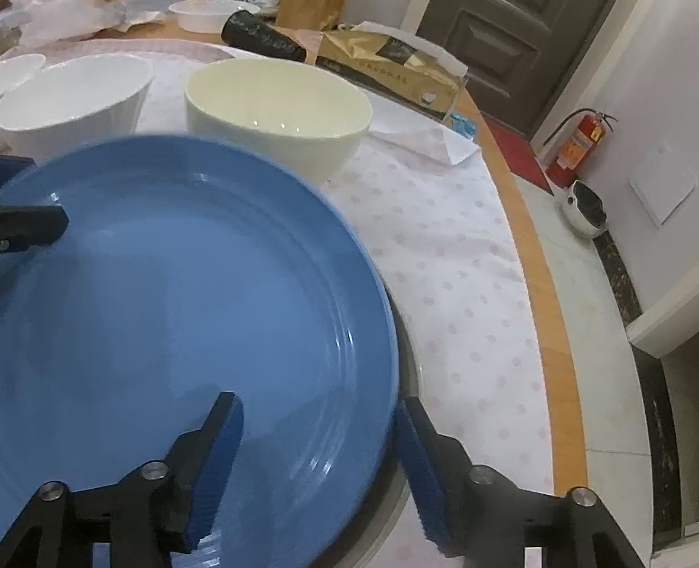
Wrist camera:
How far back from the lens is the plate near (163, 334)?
132 millimeters
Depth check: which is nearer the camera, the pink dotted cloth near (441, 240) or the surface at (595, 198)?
the pink dotted cloth near (441, 240)
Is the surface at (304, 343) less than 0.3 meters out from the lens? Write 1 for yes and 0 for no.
1
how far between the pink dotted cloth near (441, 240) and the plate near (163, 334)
193 millimeters
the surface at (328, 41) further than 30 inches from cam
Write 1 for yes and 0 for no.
0
